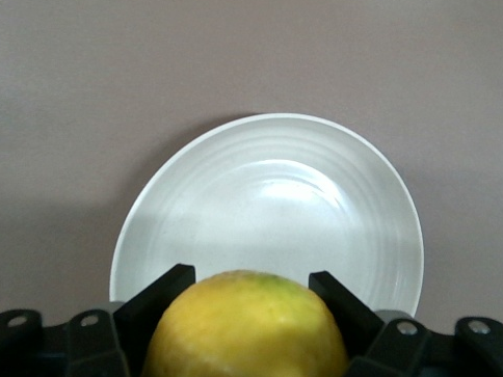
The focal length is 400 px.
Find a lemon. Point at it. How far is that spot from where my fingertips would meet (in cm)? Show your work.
Where the fingertips would meet: at (253, 290), depth ≈ 16.4 cm
Lemon: at (239, 326), depth ≈ 10.3 cm
Forward = object depth − fingertip depth = 10.3 − 16.4 = -6.1 cm
Right of the fingertips ≈ 0.0 cm
Down from the fingertips ≈ -1.4 cm
Straight-line distance = √(forward² + right² + down²) = √((-6.1)² + 0.0² + (-1.4)²) = 6.3 cm
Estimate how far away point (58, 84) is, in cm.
22.9
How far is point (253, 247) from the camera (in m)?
0.252
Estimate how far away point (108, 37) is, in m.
0.236
